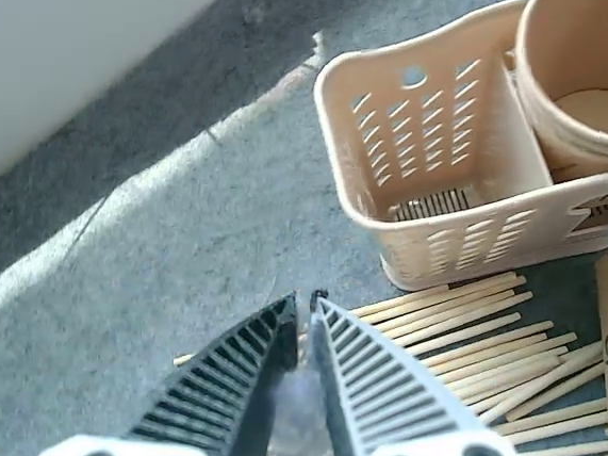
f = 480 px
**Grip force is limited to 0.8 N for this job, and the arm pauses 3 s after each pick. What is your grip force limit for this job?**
My grip force is limited to 0.8 N.

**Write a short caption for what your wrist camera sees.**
A gripper reaches toward pale wooden sticks lying beside a plastic holder on a grey surface.

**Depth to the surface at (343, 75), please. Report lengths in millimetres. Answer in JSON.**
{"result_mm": 190}

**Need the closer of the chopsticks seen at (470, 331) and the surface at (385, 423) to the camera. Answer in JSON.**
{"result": "surface at (385, 423)"}

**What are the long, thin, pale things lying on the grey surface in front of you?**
Wooden sticks

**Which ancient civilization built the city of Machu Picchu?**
The Inca

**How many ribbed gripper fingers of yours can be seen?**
Two

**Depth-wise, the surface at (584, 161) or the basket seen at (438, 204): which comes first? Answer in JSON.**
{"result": "surface at (584, 161)"}

